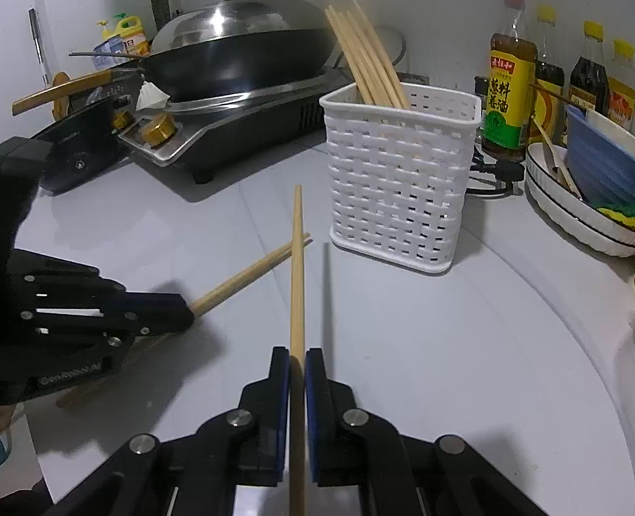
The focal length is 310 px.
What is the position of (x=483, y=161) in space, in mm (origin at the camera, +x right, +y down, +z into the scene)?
(228, -133, 371)

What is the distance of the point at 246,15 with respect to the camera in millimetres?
309

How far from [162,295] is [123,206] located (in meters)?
0.240

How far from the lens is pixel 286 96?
35.1 cm

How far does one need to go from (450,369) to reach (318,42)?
40.5 centimetres

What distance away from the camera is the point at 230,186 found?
1.146 feet

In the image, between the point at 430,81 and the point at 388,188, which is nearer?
the point at 388,188

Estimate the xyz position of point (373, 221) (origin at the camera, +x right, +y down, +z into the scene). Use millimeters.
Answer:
(40, -26, 219)

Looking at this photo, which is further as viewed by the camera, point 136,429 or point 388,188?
point 388,188

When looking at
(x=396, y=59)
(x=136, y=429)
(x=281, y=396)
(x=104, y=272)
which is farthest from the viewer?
(x=396, y=59)

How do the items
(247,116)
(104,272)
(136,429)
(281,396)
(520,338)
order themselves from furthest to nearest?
(247,116) → (104,272) → (520,338) → (136,429) → (281,396)

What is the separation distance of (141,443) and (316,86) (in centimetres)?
43.5

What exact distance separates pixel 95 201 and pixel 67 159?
14.3 cm

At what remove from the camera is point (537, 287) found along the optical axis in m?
0.204

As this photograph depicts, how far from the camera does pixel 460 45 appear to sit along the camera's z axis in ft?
1.339

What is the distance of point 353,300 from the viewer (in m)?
0.211

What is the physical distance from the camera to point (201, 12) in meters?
0.311

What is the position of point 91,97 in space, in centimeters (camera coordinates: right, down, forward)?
(-62.1, -46.7, 62.4)

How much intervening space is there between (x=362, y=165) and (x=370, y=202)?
27 millimetres

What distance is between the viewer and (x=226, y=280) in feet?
0.765

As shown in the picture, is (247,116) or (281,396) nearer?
(281,396)

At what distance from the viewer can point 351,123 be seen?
0.178 m

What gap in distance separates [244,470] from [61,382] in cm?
10.3
